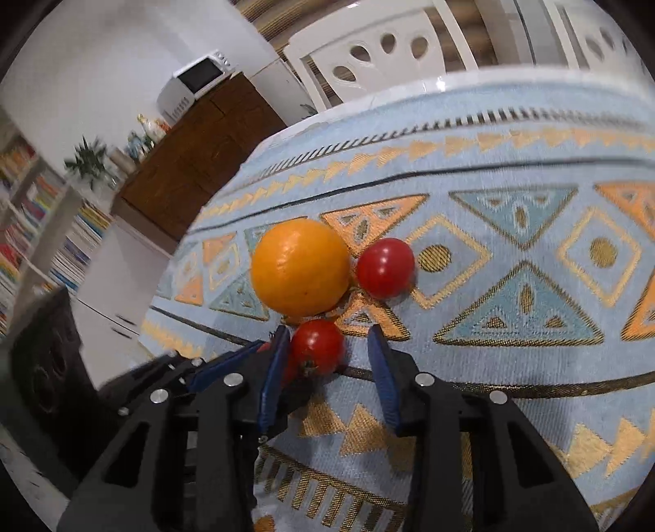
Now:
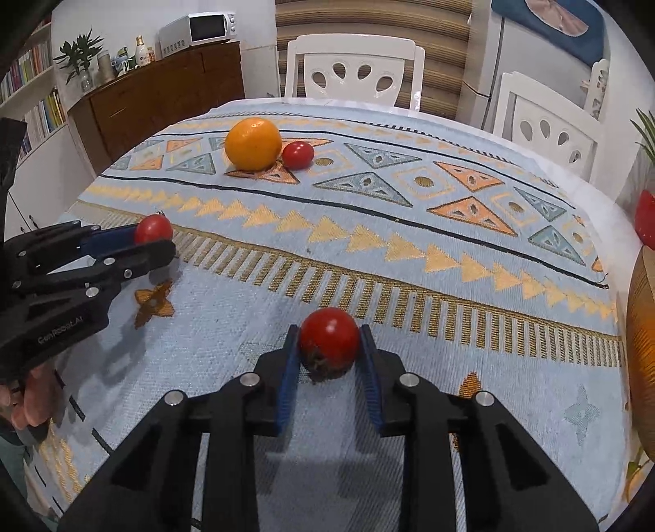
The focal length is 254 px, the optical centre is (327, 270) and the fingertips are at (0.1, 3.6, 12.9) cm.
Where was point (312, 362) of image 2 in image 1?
out of view
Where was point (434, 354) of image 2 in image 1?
out of view
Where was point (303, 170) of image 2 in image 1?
[405, 294]
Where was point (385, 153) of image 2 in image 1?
[523, 196]
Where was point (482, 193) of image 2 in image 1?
out of view
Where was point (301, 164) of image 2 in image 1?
[399, 286]
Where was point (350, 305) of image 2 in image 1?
out of view
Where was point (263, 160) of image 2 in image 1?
[328, 296]
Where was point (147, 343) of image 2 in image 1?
out of view
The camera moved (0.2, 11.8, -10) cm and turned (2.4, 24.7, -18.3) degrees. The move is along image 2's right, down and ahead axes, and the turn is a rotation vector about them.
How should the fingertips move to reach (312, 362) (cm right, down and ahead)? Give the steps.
In image 1: out of view, so can't triangulate
Depth ≈ 11.0 cm
Right of the camera ≈ -0.7 cm
Down from the camera ≈ 4.2 cm
Offset = (right, down, depth) - fingertips = (-0.7, 4.2, 11.0) - (0.1, 3.6, 12.9) = (-0.8, 0.6, -1.9) cm
Would the fingertips close on that exact spot? yes
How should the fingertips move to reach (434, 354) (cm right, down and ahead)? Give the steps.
In image 1: out of view, so can't triangulate
Depth ≈ 12.1 cm
Right of the camera ≈ 5.7 cm
Down from the camera ≈ 4.5 cm
Offset = (right, down, depth) - fingertips = (5.7, 4.5, 12.1) - (0.1, 3.6, 12.9) = (5.6, 0.9, -0.8) cm
Would the fingertips close on that exact spot? no
